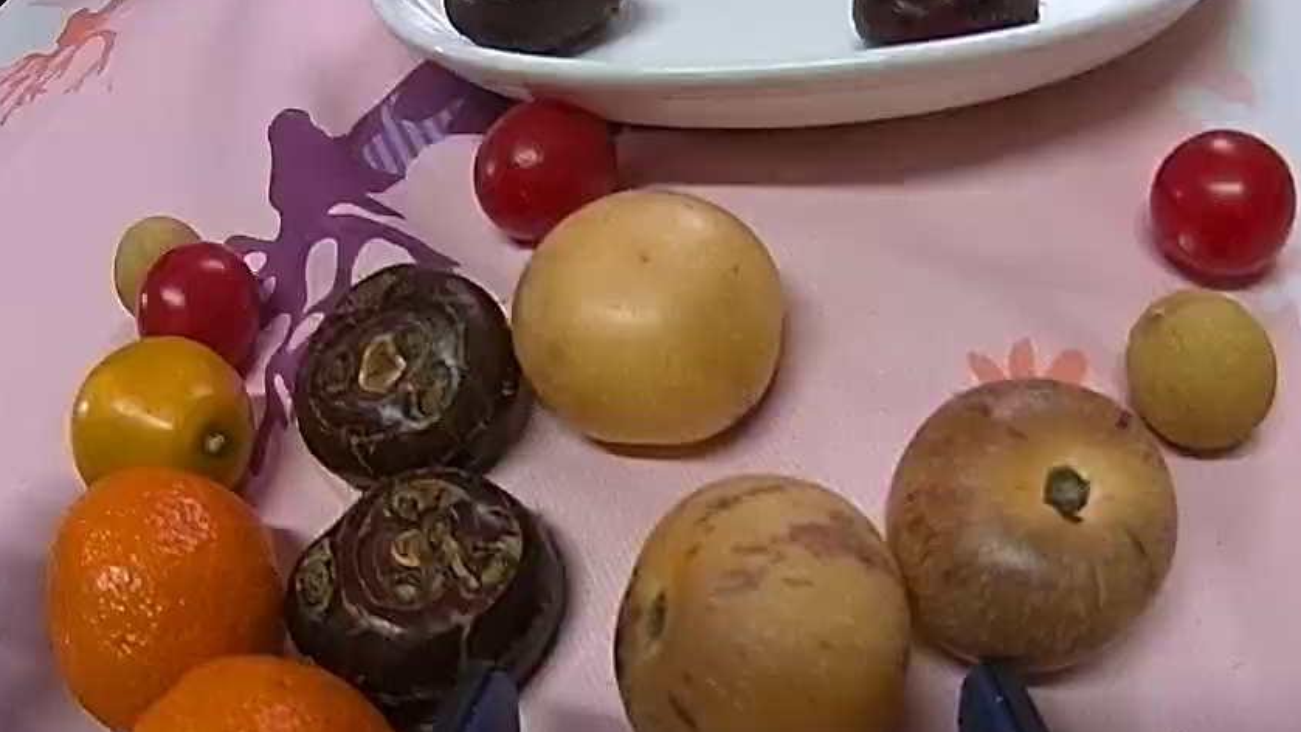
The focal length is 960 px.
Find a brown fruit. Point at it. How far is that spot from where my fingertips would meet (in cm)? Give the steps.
Where the fingertips would meet: pixel (751, 700), depth ~ 12.9 cm
Brown fruit: pixel (760, 639), depth ~ 10.5 cm
Ahead = object depth - fingertip depth = 10.5 - 12.9 = -2.4 cm
Right of the fingertips ~ 0.1 cm
Down from the fingertips ~ -1.4 cm
Total distance = sqrt(ahead**2 + right**2 + down**2) = sqrt((-2.4)**2 + 0.1**2 + (-1.4)**2) = 2.8 cm
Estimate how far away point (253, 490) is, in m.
0.173
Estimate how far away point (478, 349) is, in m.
0.158
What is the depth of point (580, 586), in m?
0.151
